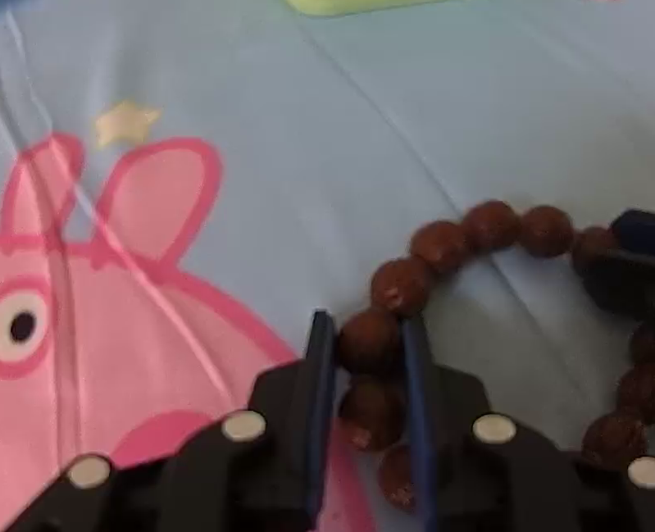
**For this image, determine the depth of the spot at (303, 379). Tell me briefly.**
It's about 10 cm away.

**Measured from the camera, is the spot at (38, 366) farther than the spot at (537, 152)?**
No.

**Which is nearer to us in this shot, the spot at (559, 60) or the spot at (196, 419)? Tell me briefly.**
Pretty sure it's the spot at (196, 419).

